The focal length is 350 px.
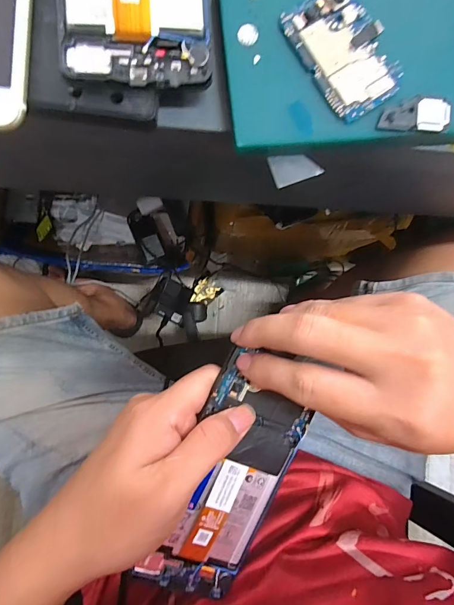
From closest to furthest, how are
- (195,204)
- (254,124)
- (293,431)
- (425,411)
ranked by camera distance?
1. (425,411)
2. (254,124)
3. (293,431)
4. (195,204)

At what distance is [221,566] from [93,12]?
1.074 feet

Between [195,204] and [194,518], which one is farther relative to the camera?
[195,204]

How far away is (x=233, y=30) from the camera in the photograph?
0.604ft

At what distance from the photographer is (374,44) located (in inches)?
7.33

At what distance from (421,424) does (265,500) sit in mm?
131

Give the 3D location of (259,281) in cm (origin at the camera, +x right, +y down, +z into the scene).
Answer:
(8.7, -5.5, 93.3)

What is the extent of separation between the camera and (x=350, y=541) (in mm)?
281

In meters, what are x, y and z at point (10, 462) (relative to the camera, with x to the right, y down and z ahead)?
(-0.231, 0.171, 0.385)

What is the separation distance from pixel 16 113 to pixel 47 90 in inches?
0.79

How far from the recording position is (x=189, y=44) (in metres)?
0.177

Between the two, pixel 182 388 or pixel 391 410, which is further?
pixel 182 388

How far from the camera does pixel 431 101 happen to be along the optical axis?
0.616ft

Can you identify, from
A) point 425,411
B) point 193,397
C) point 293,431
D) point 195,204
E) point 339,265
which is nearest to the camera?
point 425,411

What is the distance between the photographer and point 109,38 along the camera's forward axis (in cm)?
17.3

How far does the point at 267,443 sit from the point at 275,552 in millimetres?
110

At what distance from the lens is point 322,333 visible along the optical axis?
6.69 inches

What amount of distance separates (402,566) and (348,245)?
755 mm

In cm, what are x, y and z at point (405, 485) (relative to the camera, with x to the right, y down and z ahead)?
(22.4, 23.0, 44.0)

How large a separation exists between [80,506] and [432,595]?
22.4 cm

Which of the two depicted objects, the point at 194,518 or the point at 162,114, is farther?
the point at 194,518

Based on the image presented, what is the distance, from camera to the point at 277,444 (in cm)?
23.6

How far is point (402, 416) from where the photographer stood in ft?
0.514
